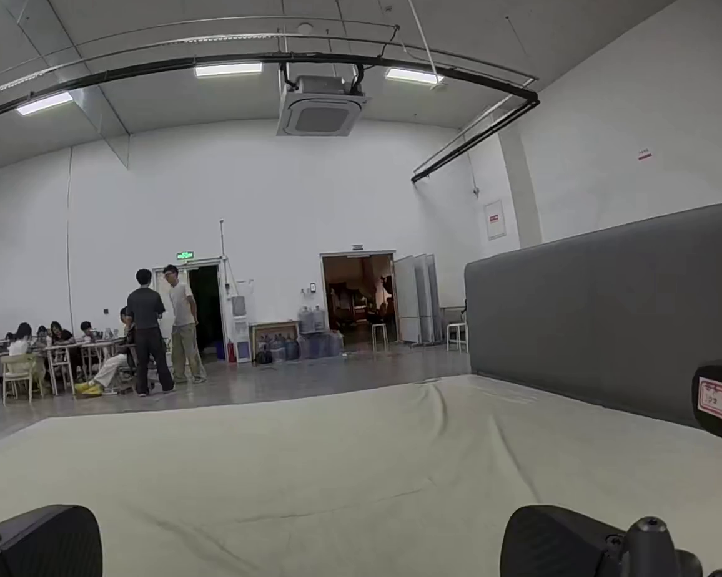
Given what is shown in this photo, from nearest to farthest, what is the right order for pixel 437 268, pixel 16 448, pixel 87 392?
pixel 16 448 < pixel 87 392 < pixel 437 268

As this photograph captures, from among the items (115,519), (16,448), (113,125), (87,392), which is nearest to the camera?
(115,519)

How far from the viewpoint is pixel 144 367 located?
156.35 inches

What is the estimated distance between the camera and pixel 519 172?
7.637 meters

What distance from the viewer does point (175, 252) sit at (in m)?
6.478

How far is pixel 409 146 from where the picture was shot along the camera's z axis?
27.095 ft

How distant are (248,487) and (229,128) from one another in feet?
26.134

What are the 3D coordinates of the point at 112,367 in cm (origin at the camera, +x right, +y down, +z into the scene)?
(-320.6, 97.1, 374.3)

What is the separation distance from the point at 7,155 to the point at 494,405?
9.736 meters

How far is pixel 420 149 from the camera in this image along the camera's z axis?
27.378 feet

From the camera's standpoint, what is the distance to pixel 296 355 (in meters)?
6.398

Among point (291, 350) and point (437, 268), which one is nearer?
point (291, 350)

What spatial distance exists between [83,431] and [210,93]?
6882 mm

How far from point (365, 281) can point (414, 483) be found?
758.8 centimetres

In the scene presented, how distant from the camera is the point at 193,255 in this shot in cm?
658.5

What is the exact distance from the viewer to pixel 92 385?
361.2cm

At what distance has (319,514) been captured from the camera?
509 mm

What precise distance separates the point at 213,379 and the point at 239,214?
357.4 centimetres

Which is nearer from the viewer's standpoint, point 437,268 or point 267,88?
point 267,88

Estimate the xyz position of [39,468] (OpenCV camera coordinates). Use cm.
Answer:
(-83.2, 45.9, 57.7)

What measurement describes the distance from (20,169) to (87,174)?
197.3 cm

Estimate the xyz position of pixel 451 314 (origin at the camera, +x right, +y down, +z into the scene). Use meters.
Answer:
(1.776, 0.478, 6.821)

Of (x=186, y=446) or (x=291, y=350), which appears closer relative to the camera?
(x=186, y=446)
